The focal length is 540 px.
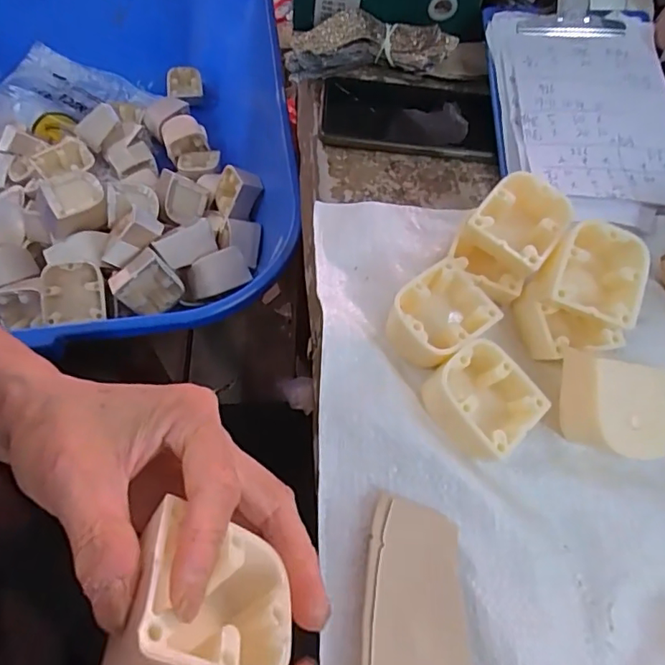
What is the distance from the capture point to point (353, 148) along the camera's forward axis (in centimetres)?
42.5

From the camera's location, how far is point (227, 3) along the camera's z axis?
0.69 m

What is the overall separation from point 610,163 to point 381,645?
368 millimetres

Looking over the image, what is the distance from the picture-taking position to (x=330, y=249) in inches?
14.78

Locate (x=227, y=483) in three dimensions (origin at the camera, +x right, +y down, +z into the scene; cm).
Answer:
(-3.8, 5.1, 19.8)

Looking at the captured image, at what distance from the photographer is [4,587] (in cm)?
32.7

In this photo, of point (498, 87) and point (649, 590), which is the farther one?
point (498, 87)

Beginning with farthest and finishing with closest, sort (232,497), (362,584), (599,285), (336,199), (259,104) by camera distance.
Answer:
(259,104) > (336,199) > (599,285) > (362,584) > (232,497)

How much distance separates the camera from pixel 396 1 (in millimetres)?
464

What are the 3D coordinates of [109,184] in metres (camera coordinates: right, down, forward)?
(-0.227, -0.152, 0.521)

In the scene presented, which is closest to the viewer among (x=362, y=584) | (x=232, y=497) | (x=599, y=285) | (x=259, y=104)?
(x=232, y=497)

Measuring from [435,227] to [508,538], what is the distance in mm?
207

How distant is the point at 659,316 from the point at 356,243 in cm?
21.6

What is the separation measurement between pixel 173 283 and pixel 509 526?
0.35 metres

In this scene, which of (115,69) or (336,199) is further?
(115,69)

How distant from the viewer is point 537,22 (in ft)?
1.48

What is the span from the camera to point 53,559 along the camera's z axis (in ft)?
1.17

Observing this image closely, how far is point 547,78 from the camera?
17.09 inches

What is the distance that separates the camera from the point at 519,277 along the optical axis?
35.7 centimetres

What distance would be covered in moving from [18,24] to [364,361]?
2.495 ft

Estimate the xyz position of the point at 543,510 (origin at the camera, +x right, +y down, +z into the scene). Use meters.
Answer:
(0.116, 0.095, 0.321)

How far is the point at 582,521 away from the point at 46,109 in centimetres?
79.8
